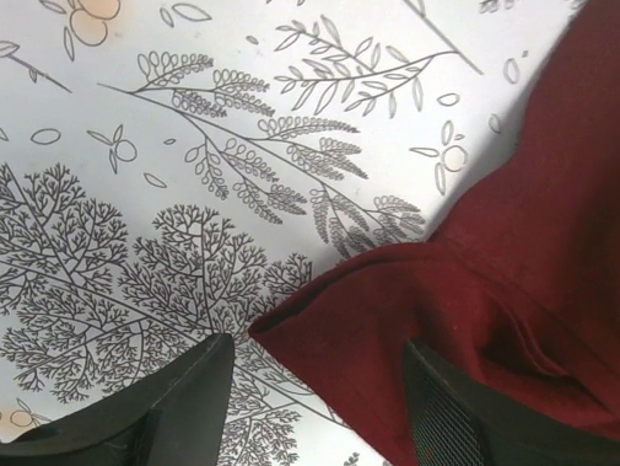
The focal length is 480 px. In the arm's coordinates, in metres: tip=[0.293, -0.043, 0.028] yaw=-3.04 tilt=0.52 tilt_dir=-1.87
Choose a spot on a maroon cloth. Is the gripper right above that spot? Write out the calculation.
Maroon cloth: pixel (565, 284)
Where the gripper would land: (306, 333)
Error right in the image: about 0.087 m
Error up in the image: about 0.014 m
Image right, in the arm's axes = (cos(yaw), sin(yaw)) = (cos(-3.04), sin(-3.04)) = (-0.995, -0.101)
Image up, in the arm's axes = (-sin(yaw), cos(yaw)) = (0.101, -0.995)
Move = error right * image right + error up * image up = 0.087 * (-0.995, -0.101) + 0.014 * (0.101, -0.995) = (-0.085, -0.023) m
Target = tip + move = (0.293, -0.043) + (-0.085, -0.023) = (0.208, -0.066) m
Length of the move = sqrt((-0.085)^2 + (-0.023)^2) = 0.088 m
Lined up (within 0.02 m)? 0.088 >= 0.02, so no
